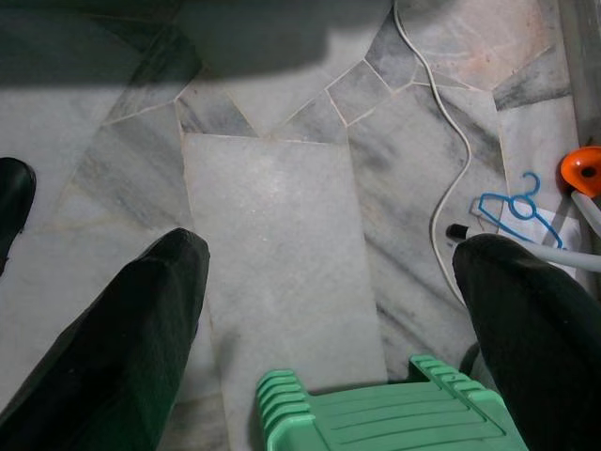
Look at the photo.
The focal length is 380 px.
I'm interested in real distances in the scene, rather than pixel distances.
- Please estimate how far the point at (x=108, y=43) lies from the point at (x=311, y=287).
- 52.5 centimeters
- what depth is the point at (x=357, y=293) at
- 68.5 centimeters
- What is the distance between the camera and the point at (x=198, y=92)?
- 64.4 centimeters
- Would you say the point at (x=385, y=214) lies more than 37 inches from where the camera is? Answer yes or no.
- no
